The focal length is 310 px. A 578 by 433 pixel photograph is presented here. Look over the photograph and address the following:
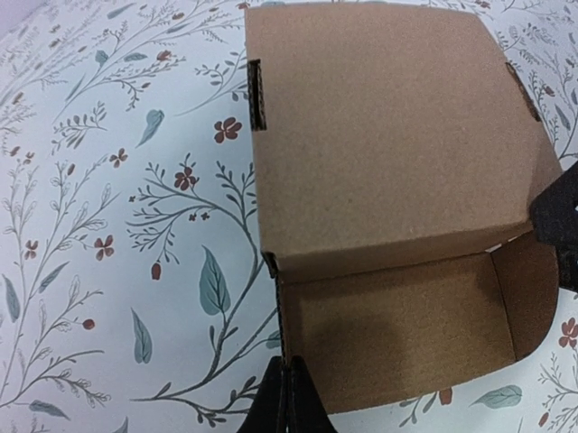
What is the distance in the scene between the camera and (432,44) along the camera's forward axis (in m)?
0.096

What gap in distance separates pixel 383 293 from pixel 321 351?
35 mm

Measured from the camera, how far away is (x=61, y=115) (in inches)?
7.19

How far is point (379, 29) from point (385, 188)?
6.6cm

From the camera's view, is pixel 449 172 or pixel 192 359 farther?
pixel 192 359

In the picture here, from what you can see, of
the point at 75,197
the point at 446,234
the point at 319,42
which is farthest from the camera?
the point at 75,197

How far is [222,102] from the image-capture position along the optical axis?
0.564 feet

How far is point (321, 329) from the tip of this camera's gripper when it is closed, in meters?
0.029

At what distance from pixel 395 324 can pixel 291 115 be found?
92 mm

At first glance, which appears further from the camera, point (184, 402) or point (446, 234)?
point (184, 402)

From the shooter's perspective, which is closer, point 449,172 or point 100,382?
point 449,172

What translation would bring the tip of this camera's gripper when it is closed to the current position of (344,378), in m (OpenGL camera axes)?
(0.023, -0.015, -0.018)

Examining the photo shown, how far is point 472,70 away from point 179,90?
0.165 metres

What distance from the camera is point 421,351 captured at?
0.113m

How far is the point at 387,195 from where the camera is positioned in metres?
0.079

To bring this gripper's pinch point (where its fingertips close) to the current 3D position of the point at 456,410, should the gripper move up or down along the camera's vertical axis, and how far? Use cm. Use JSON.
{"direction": "down", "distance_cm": 4.0}

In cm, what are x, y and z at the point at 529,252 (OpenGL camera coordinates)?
(9.8, -1.6, -9.7)

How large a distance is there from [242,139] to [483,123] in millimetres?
118

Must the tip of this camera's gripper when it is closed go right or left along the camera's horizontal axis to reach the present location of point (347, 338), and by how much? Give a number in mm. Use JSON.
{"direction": "right", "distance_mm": 24}

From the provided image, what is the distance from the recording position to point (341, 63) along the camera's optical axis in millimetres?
93

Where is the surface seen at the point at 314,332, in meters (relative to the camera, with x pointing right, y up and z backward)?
(0.011, -0.049, -0.117)

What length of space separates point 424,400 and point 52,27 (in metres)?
0.467

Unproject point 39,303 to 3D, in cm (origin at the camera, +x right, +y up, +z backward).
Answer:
(-14.4, -5.4, -13.4)

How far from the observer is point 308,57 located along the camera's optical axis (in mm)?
94

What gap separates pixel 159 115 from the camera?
173 millimetres

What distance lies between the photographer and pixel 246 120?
0.544ft

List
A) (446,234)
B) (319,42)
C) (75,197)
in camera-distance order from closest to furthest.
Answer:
(446,234)
(319,42)
(75,197)
